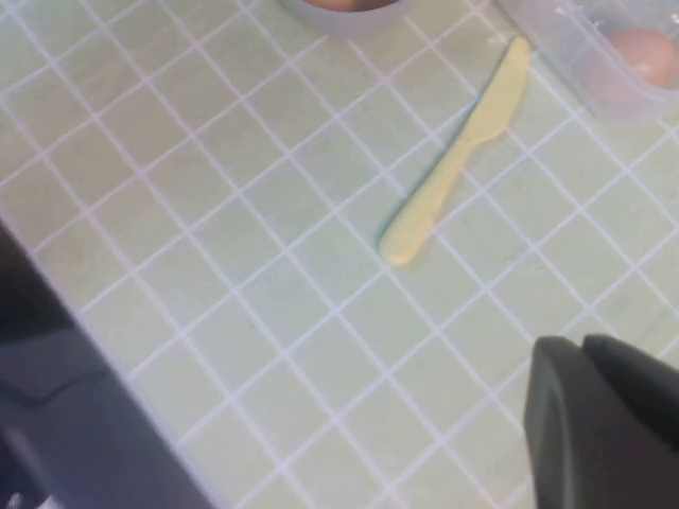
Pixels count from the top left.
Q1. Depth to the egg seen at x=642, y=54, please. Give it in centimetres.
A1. 37.8

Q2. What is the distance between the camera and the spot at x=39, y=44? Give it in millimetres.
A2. 421

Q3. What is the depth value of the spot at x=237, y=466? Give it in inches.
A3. 14.6

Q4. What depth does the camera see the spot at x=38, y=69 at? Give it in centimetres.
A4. 41.8

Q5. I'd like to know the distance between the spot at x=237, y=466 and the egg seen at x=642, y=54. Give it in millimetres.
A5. 336

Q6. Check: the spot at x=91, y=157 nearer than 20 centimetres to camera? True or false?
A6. false

